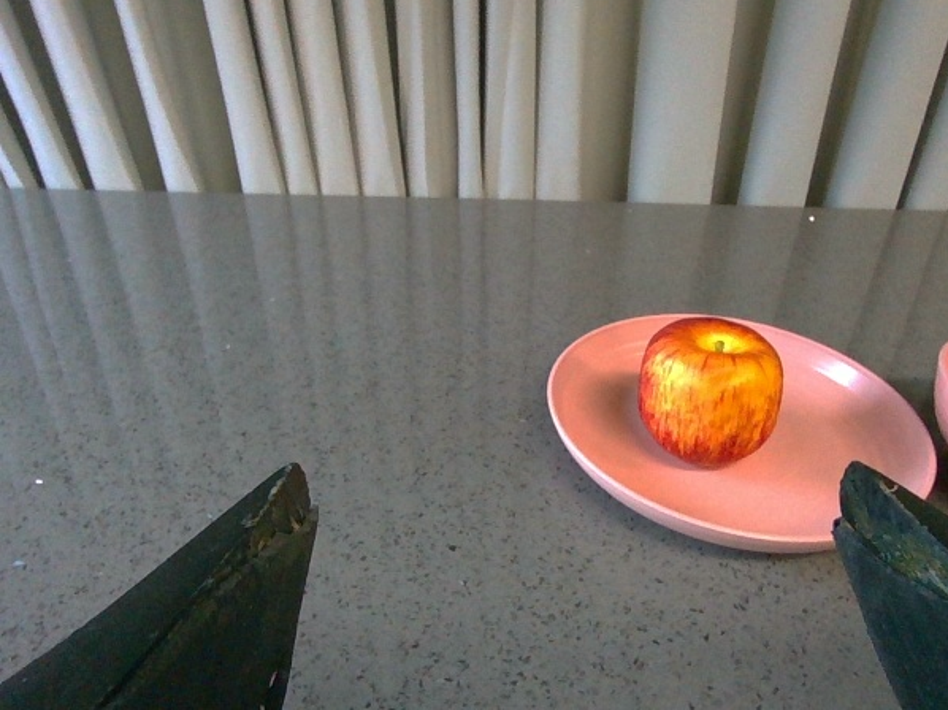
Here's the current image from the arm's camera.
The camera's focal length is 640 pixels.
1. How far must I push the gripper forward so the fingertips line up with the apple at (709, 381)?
Approximately 164 mm
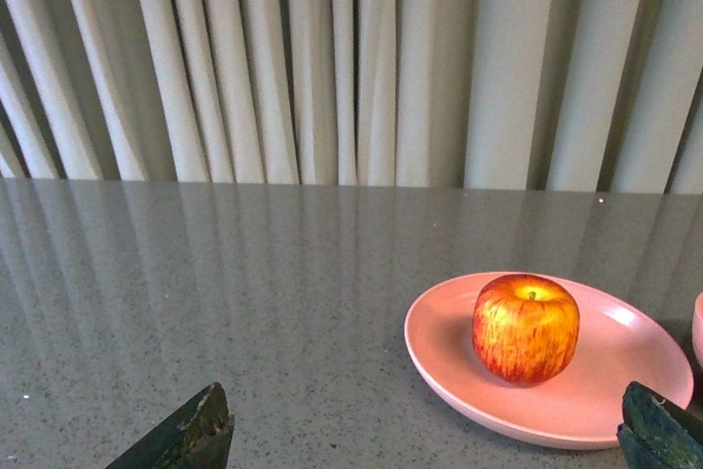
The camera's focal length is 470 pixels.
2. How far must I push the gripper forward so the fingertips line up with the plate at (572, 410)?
Approximately 150 mm
